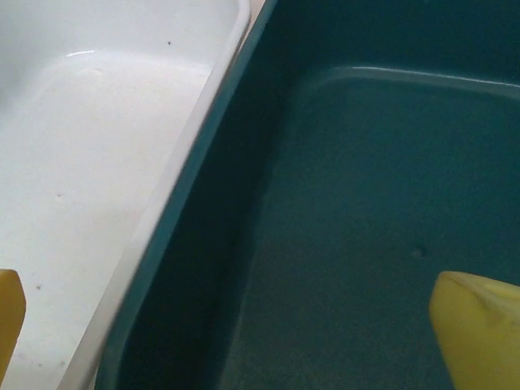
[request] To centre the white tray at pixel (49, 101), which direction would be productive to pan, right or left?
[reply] Left
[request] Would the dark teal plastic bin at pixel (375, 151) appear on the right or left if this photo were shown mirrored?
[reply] Left
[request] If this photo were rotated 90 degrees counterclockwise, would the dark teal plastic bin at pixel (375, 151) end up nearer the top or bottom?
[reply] Top
